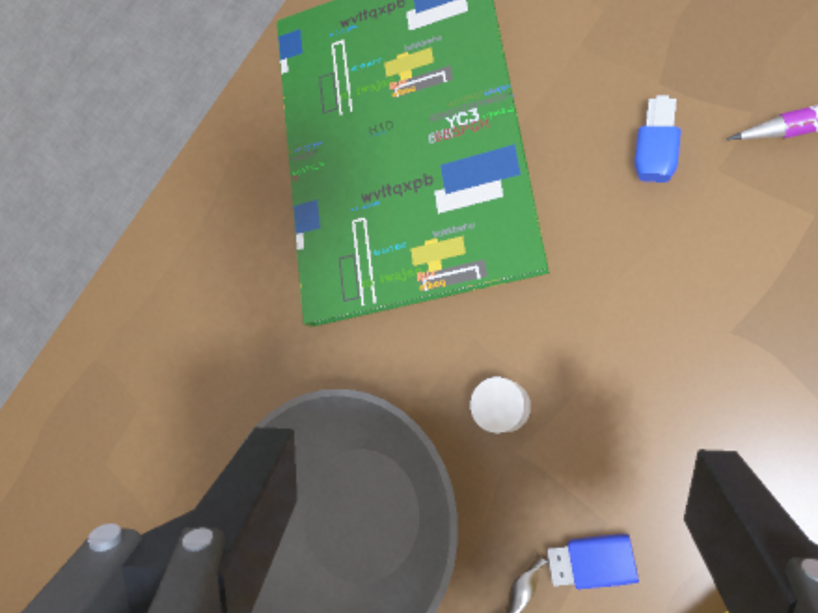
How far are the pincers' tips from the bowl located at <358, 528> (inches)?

6.4

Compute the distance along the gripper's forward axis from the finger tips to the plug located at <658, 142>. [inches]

6.3

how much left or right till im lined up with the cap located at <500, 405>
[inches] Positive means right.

0.3

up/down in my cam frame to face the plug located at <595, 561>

down

